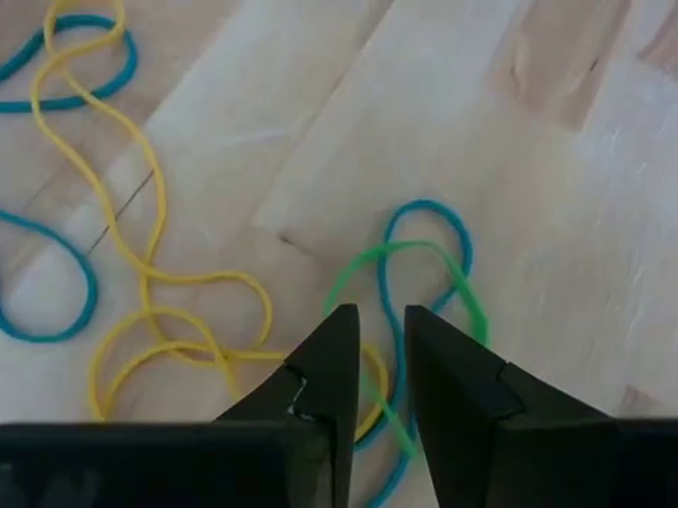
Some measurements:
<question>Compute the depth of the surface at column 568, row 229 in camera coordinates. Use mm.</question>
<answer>158 mm</answer>
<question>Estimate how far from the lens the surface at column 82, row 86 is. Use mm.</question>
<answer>149 mm</answer>
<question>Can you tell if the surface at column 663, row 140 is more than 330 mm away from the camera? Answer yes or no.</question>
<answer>no</answer>
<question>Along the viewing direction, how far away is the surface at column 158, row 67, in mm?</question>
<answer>155 mm</answer>
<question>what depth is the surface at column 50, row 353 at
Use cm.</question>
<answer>12.6 cm</answer>
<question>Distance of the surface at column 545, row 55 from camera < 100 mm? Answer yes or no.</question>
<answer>no</answer>
